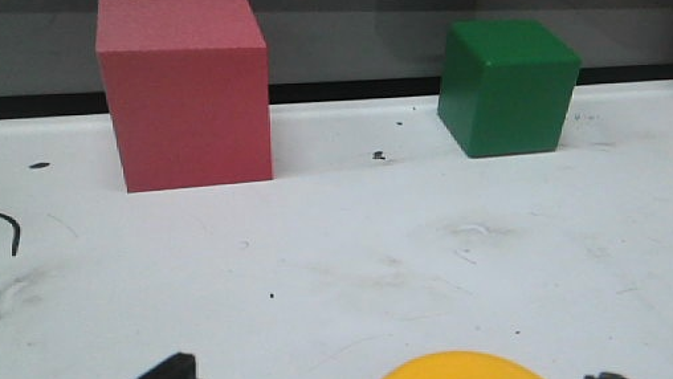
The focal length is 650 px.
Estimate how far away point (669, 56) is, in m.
0.404
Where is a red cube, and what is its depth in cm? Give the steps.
Position in the image: (182, 57)
Endpoints: (107, 93), (267, 86)
Size in pixels = sqrt((267 - 107)**2 + (93 - 86)**2) = 160 px
True size ~ 5.8 cm
Depth = focal length * true size / size in pixels = 650 * 5.8 / 160 = 23.6 cm
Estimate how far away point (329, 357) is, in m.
0.208
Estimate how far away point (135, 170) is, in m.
0.262
